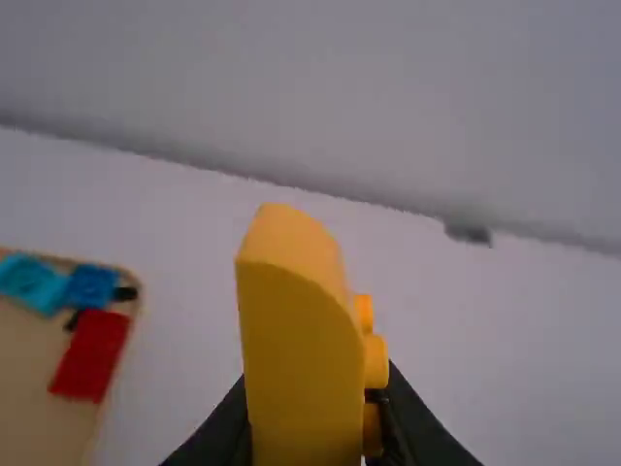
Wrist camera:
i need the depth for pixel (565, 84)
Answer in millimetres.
372
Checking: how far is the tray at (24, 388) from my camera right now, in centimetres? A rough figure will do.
28
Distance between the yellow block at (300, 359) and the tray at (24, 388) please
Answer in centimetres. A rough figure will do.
32
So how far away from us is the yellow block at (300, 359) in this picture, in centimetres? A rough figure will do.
6
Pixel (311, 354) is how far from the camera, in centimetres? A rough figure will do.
6
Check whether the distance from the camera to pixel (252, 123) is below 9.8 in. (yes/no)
No
